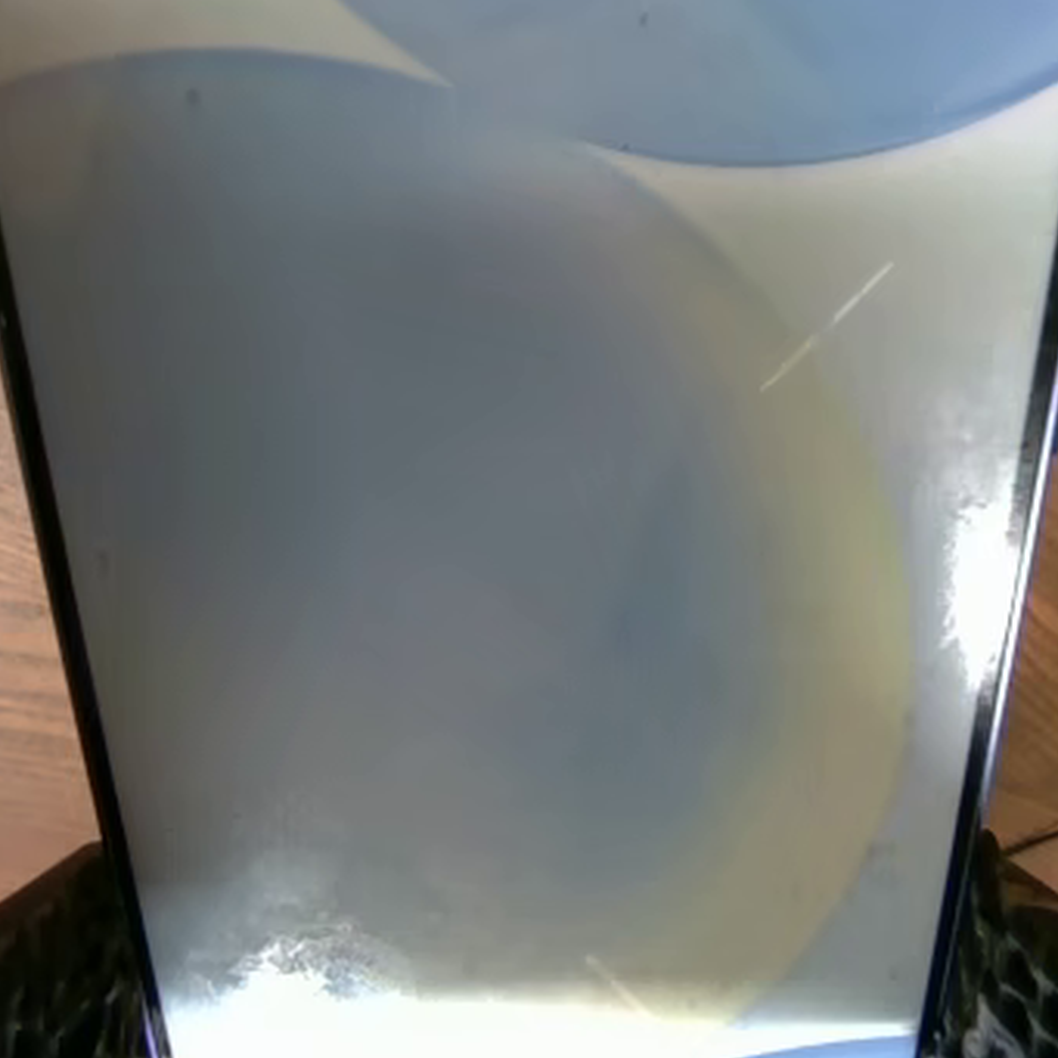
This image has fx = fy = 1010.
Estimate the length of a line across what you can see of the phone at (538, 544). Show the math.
True size ≈ 7.3 cm
Edges: (41, 544), (1028, 544)
Size in pixels = 1028 - 41 = 987 px
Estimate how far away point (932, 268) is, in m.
0.067
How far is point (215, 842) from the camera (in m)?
0.084
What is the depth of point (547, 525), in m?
0.074
